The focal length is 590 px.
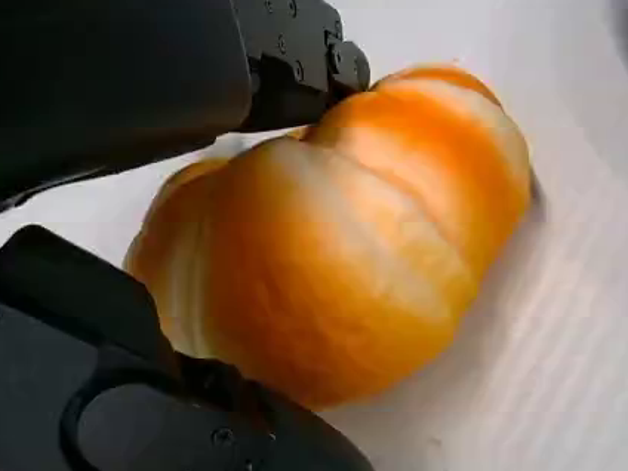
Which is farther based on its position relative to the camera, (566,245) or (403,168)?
(566,245)

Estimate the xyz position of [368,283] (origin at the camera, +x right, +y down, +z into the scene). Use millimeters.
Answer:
(10, 9, 107)

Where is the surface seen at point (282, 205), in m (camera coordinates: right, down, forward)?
(-0.006, -0.006, 0.110)

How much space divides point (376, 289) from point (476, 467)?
0.049 metres

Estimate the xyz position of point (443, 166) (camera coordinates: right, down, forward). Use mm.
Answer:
(25, -14, 120)

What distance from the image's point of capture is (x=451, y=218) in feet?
0.382

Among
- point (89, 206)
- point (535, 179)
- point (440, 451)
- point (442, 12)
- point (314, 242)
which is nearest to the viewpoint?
point (314, 242)

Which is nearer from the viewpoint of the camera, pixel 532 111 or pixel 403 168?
pixel 403 168

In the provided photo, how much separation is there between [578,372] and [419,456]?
3.8 centimetres

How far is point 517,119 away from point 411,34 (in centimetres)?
5.8

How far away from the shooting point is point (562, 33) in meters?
0.174

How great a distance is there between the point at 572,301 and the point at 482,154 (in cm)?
3.9

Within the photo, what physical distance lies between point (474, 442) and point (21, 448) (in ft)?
0.303

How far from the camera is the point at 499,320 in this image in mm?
139

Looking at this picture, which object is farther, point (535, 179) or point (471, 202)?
point (535, 179)

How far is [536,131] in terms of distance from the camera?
16.1cm

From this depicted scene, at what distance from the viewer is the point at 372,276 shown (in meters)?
0.107

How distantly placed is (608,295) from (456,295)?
39mm

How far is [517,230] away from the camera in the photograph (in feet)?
0.491

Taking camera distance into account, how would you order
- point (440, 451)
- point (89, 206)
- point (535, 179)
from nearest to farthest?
point (440, 451) < point (535, 179) < point (89, 206)

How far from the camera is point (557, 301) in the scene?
0.135 metres

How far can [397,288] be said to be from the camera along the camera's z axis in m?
0.108

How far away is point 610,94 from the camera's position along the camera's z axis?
0.156m
